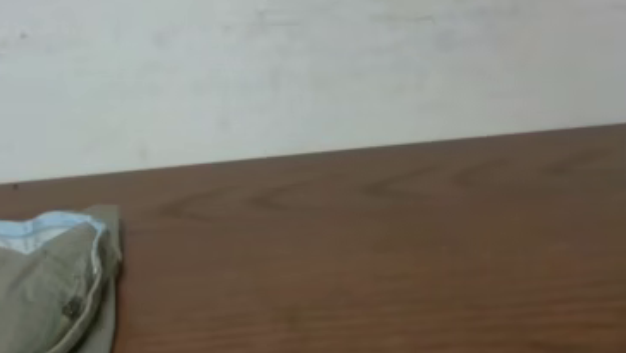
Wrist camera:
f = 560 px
| depth to the surface at (434,302) | 39.2 cm |
| depth reading for the surface at (460,19) | 60.9 cm |
| the surface at (494,23) distance from viewpoint | 61.7 cm |
| the surface at (334,293) distance from viewpoint | 40.5 cm |
| the surface at (138,228) camera distance | 50.1 cm |
| depth reading for the surface at (444,204) | 52.4 cm |
